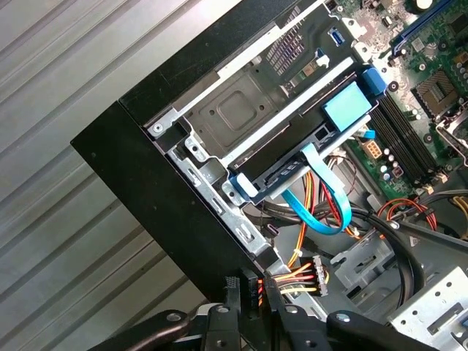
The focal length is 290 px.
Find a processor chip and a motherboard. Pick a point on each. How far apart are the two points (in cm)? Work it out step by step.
Processor chip: pixel (436, 91), depth ≈ 33.1 cm
Motherboard: pixel (418, 36), depth ≈ 32.5 cm
Offset across the image ≈ 6.6 cm
Depth offset = 33.1 − 32.5 = 0.6 cm
Total distance = √(offset across the image² + depth offset²) = √(6.6² + 0.6²) = 6.6 cm
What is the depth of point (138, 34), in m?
0.318
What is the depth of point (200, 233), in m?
0.164
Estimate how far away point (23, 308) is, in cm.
33.1
